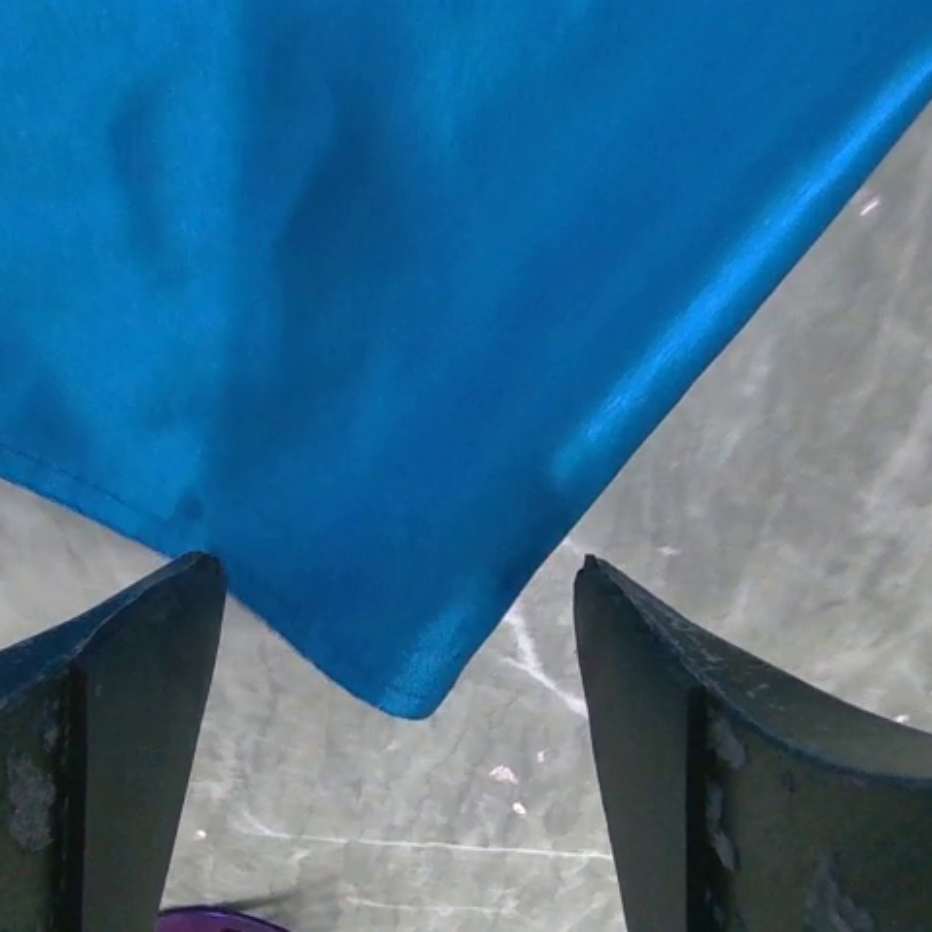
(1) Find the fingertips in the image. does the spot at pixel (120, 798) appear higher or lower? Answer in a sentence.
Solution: In the image, the spot at pixel (120, 798) appears lower than the fingertips.
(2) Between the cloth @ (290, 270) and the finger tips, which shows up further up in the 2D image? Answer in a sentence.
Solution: The cloth @ (290, 270) is further up in the 2D image.
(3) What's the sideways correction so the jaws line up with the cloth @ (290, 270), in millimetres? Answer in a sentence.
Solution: The lateral move that lines the hand up with the cloth is 17 millimeters left.
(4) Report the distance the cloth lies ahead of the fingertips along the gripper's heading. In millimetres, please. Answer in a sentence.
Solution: Looking down the gripper's axis, the fingertips are behind the cloth by 30 millimeters.
